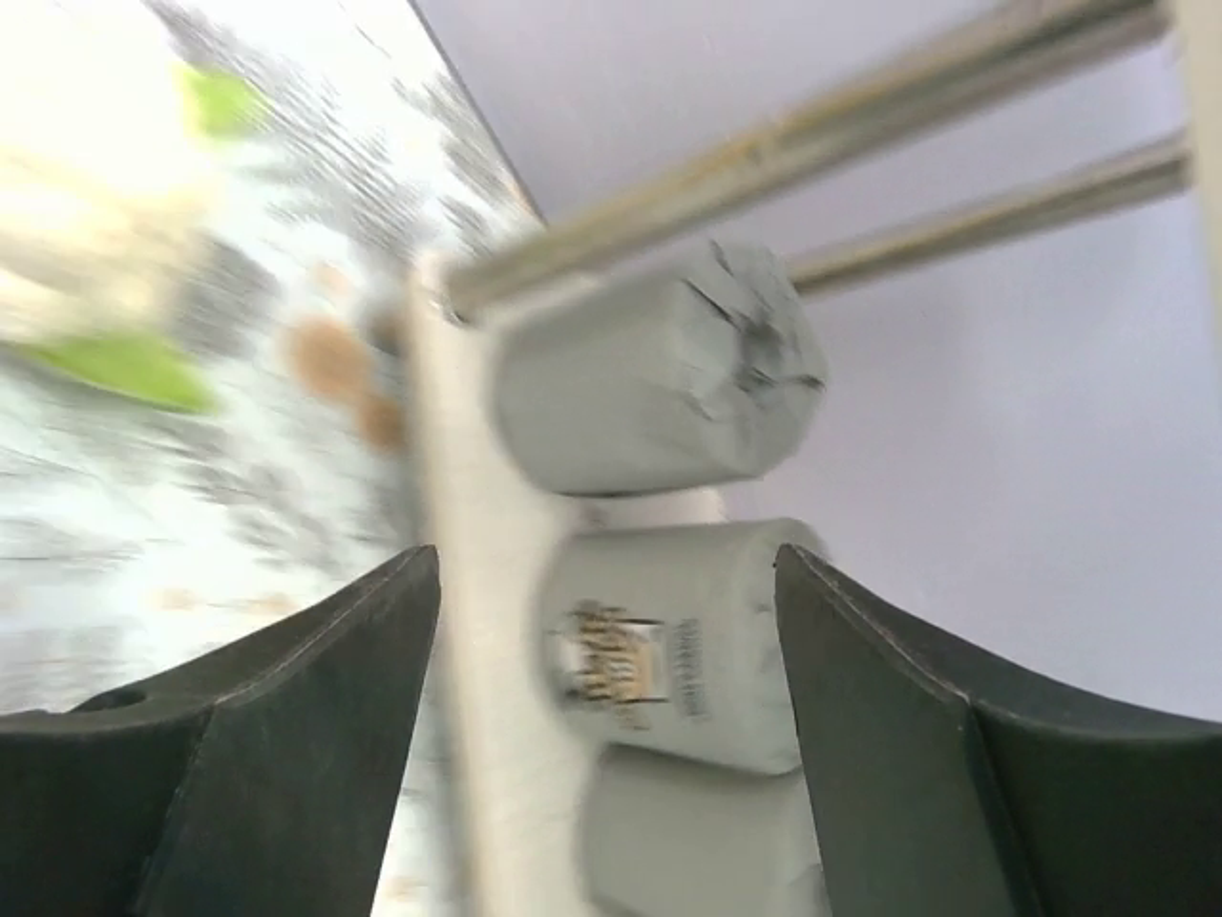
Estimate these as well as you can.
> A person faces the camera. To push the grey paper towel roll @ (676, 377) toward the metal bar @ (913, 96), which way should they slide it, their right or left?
Left.
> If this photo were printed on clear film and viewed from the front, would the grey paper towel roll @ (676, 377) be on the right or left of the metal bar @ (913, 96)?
Left.
